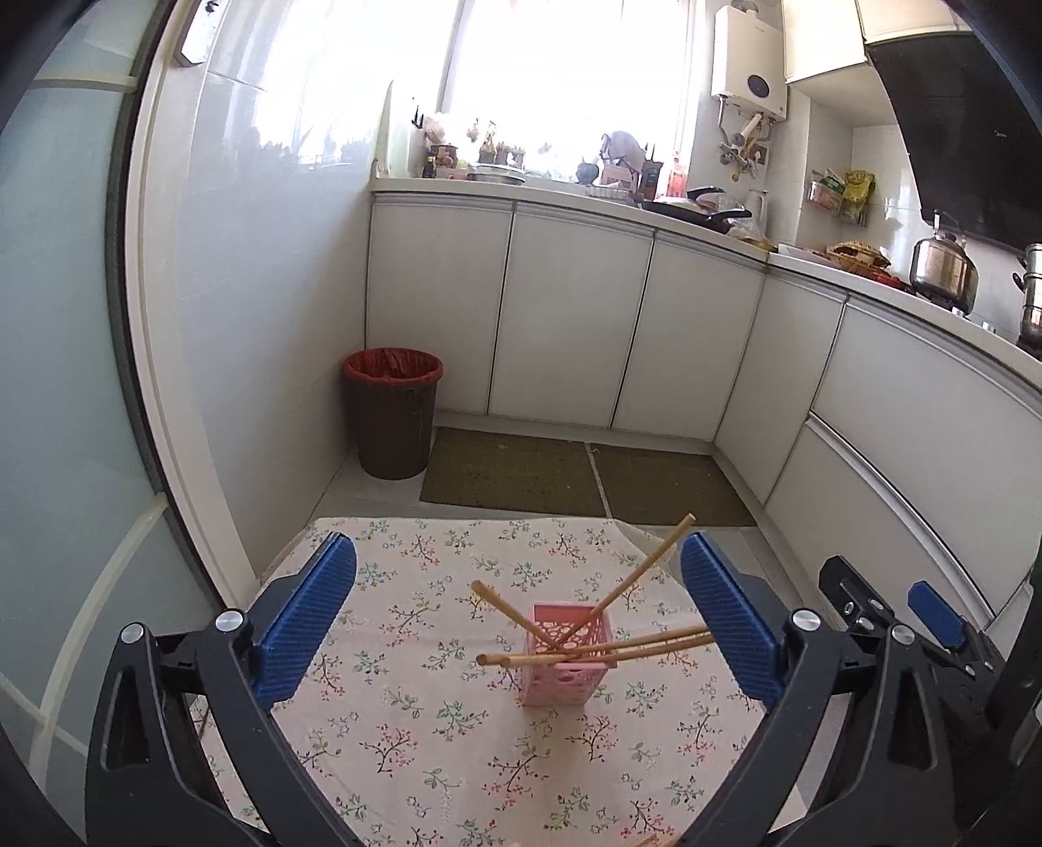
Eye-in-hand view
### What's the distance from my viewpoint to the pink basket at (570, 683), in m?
0.319 meters.

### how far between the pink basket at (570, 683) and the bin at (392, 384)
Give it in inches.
29.4 inches.

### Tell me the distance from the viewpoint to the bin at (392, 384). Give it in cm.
89.0 centimeters.

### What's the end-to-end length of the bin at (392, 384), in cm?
36.7 centimeters.

